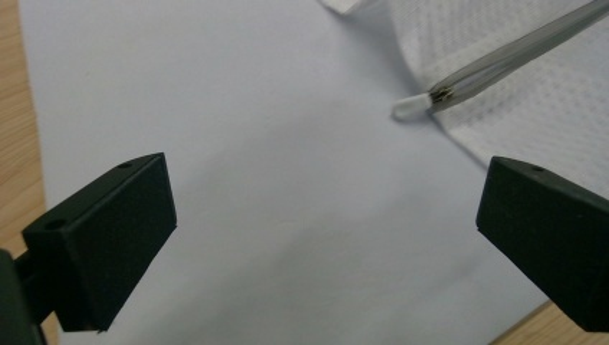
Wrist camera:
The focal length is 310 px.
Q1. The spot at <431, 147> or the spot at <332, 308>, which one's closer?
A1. spot at <332, 308>

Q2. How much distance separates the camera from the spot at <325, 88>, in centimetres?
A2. 19.4

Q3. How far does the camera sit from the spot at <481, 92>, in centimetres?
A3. 18.6

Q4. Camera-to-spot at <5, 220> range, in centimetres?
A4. 16.3

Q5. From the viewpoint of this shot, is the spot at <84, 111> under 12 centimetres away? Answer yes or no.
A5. no

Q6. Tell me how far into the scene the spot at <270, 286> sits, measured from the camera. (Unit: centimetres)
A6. 14.4

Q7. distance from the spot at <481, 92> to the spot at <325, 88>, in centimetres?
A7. 9.4

